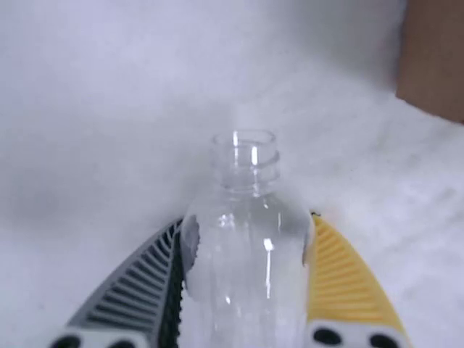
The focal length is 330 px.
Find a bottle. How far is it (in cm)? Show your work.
Pixel: (247, 231)
Edges: (180, 238), (309, 238)
Size in pixels = 309 - 180 = 129 px
True size: about 5.1 cm
Depth = focal length * true size / size in pixels = 330 * 5.1 / 129 = 13.0 cm
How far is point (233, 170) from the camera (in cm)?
12.6
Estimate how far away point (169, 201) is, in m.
0.122
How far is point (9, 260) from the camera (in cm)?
13.1
